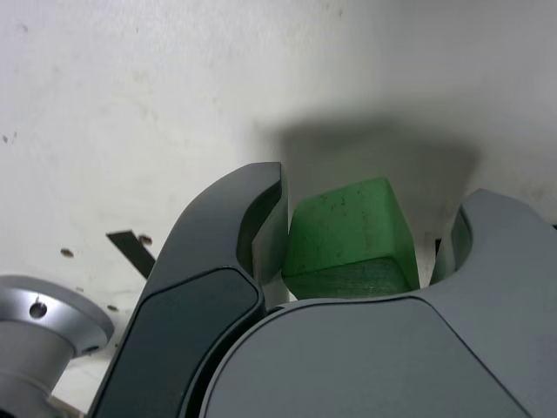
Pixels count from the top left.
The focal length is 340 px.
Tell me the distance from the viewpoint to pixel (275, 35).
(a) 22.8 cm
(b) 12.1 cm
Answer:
(b) 12.1 cm
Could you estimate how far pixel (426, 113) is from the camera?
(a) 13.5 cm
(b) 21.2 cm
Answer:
(a) 13.5 cm
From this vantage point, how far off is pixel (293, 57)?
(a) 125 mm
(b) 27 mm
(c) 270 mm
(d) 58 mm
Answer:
(a) 125 mm
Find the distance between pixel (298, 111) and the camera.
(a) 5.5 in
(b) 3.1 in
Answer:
(a) 5.5 in
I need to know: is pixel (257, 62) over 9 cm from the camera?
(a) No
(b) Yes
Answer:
(b) Yes
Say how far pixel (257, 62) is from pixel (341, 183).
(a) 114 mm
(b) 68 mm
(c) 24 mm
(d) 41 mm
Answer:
(b) 68 mm
